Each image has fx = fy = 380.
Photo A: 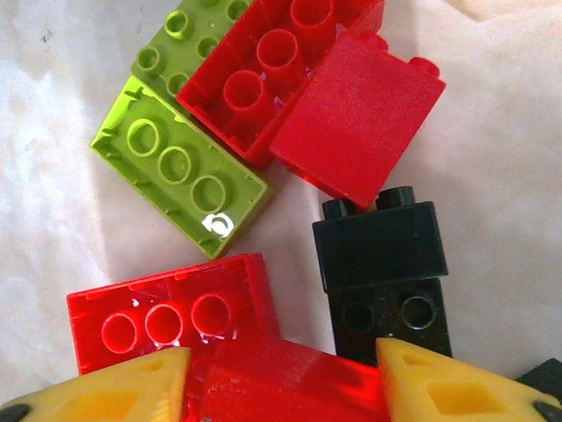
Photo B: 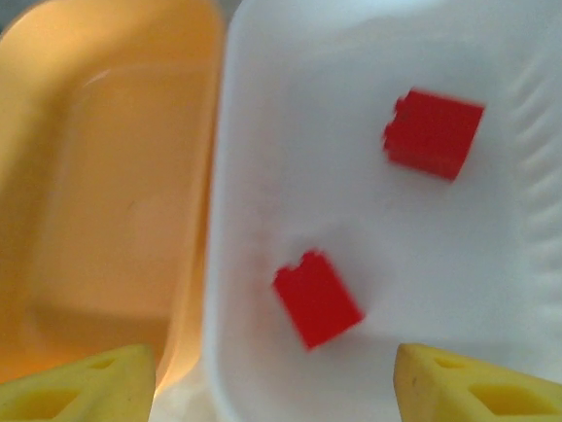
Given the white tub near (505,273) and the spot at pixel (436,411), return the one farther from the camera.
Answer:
white tub near (505,273)
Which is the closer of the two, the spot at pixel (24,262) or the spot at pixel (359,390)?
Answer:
spot at pixel (359,390)
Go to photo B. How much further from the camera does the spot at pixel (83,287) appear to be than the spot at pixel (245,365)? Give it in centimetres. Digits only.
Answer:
7.5
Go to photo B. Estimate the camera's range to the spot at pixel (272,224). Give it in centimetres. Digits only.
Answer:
23.0
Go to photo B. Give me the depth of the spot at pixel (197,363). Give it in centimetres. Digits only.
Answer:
22.5
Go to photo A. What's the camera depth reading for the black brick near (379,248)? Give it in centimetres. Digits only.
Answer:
9.9
